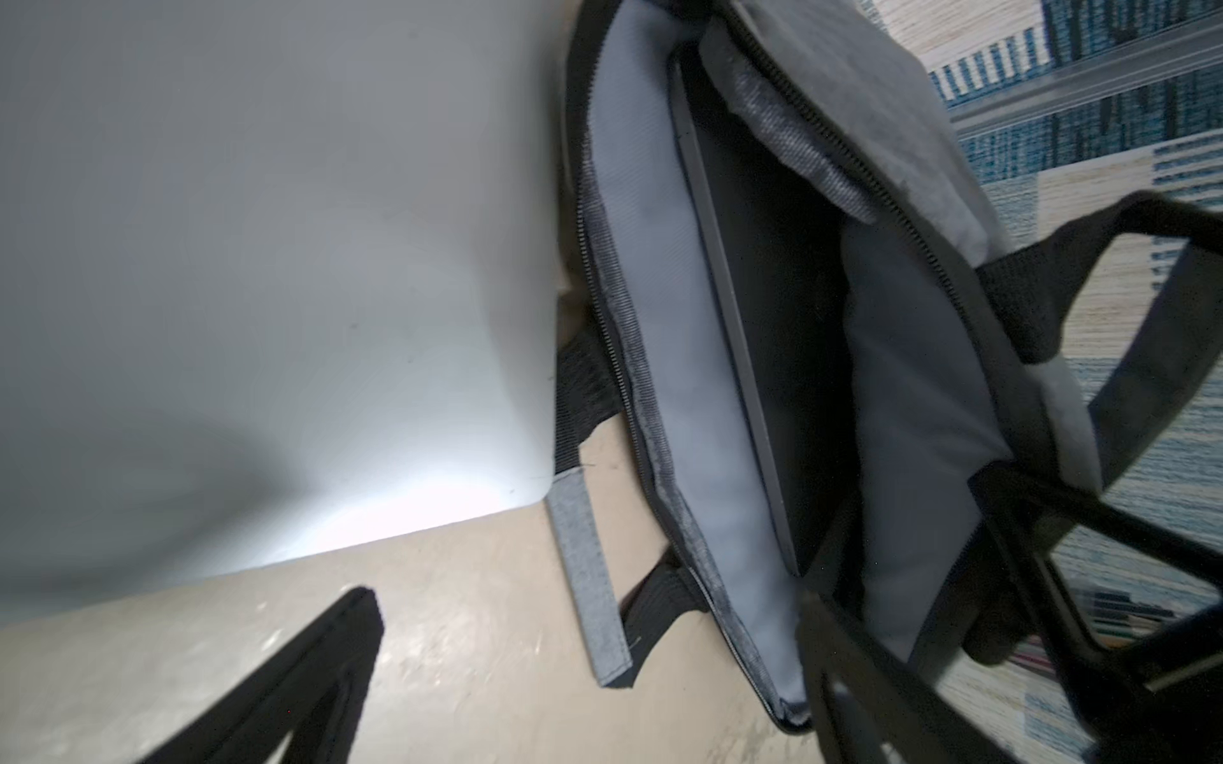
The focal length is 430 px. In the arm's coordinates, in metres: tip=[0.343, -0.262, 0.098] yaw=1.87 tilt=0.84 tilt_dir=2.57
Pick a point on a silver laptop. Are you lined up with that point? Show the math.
Silver laptop: at (278, 176)
Going straight down, the gripper lands at: (458, 528)
Gap right in the picture ≈ -0.054 m
Gap up in the picture ≈ 0.098 m
Picture right, in the arm's axes = (cos(yaw), sin(yaw)) = (cos(1.87), sin(1.87)) = (-0.295, 0.956)
Picture up, in the arm's axes = (-sin(yaw), cos(yaw)) = (-0.956, -0.295)
Move = gap right × picture right + gap up × picture up = -0.054 × (-0.295, 0.956) + 0.098 × (-0.956, -0.295) = (-0.078, -0.081) m
Target = tip + move = (0.343, -0.262) + (-0.078, -0.081) = (0.265, -0.343) m
Length of the move = √((-0.078)² + (-0.081)²) = 0.112 m
Lined up (within 0.02 m)? 0.112 ≥ 0.02, so no
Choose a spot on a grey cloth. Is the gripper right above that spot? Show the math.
Grey cloth: at (571, 513)
Going straight down, the gripper lands at: (458, 528)
Gap right in the picture ≈ 0.050 m
Gap up in the picture ≈ -0.004 m
Picture right, in the arm's axes = (cos(yaw), sin(yaw)) = (cos(1.87), sin(1.87)) = (-0.295, 0.956)
Picture up, in the arm's axes = (-sin(yaw), cos(yaw)) = (-0.956, -0.295)
Move = gap right × picture right + gap up × picture up = 0.050 × (-0.295, 0.956) + (-0.004) × (-0.956, -0.295) = (-0.011, 0.049) m
Target = tip + move = (0.343, -0.262) + (-0.011, 0.049) = (0.332, -0.213) m
Length of the move = √((-0.011)² + 0.049²) = 0.050 m
Lined up (within 0.02 m)? 0.050 ≥ 0.02, so no
